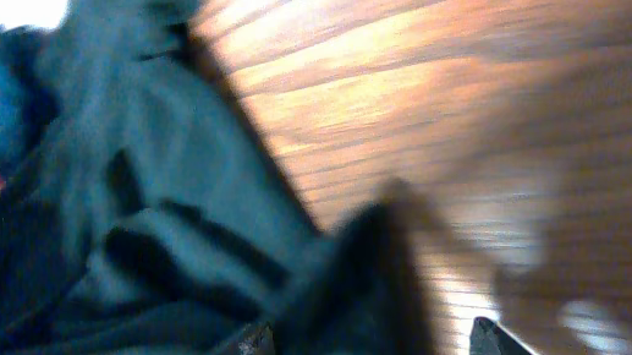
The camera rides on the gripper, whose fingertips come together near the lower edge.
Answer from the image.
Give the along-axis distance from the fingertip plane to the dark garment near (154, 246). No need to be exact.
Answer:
11cm
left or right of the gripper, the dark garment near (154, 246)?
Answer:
Left
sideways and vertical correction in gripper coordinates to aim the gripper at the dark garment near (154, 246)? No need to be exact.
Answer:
11cm to the left / 4cm down
